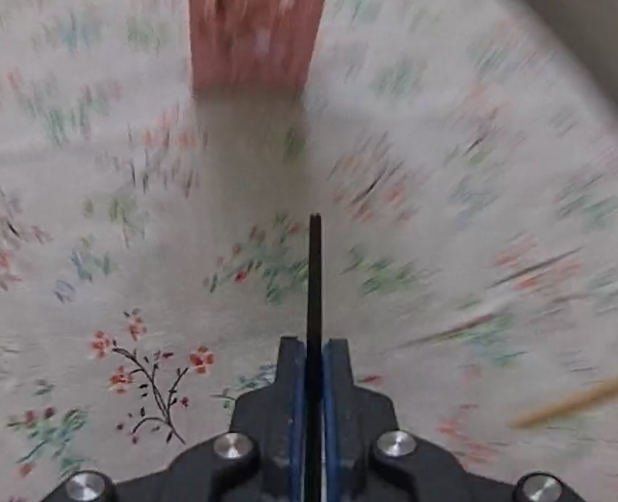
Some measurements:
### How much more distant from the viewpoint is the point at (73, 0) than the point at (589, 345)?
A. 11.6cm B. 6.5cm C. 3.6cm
B

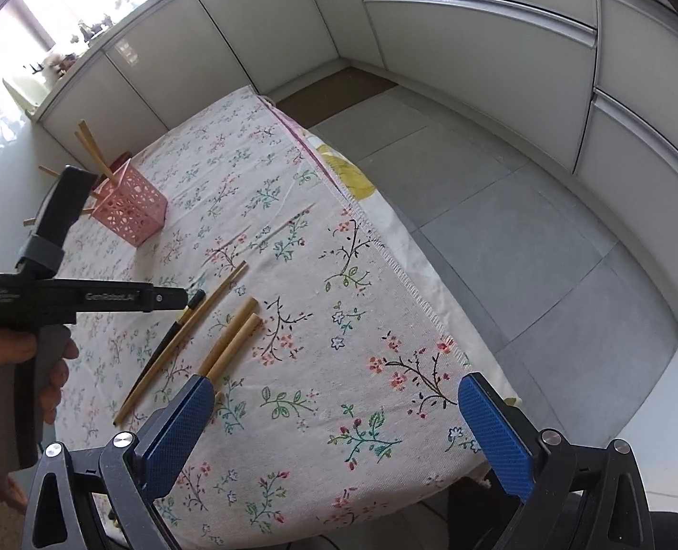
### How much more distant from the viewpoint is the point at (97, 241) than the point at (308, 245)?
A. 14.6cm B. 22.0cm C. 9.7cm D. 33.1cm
B

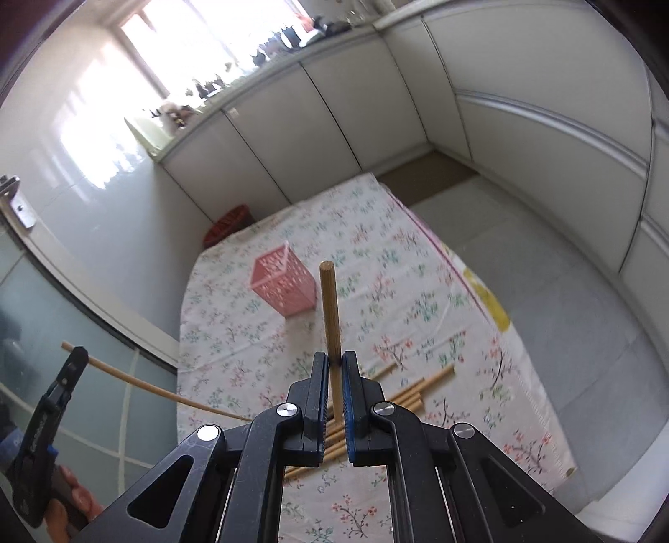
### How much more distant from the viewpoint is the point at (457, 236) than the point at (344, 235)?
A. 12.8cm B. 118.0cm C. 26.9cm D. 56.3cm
C

